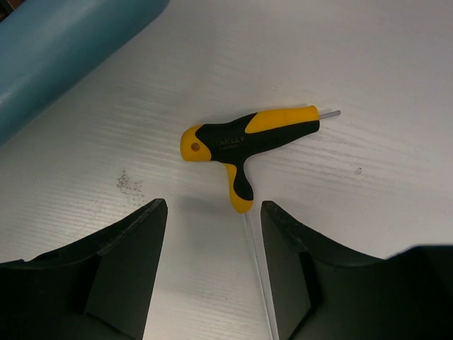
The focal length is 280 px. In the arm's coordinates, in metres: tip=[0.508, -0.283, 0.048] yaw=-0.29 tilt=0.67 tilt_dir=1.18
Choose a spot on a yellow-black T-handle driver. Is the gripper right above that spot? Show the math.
Yellow-black T-handle driver: pixel (228, 143)
Spot straight below the gripper: (212, 196)
Gap right in the picture: about 0.008 m
Gap up in the picture: about 0.033 m
Picture right, in the arm's axes = (cos(yaw), sin(yaw)) = (cos(-0.29), sin(-0.29)) = (0.958, -0.286)
Picture up, in the arm's axes = (-sin(yaw), cos(yaw)) = (0.286, 0.958)
Move = gap right * picture right + gap up * picture up = 0.008 * (0.958, -0.286) + 0.033 * (0.286, 0.958) = (0.017, 0.029) m
New position = tip + move = (0.508, -0.283) + (0.017, 0.029) = (0.525, -0.254) m
Length of the move = sqrt(0.017^2 + 0.029^2) = 0.034 m
Lined up (within 0.02 m)? 0.034 >= 0.02, so no
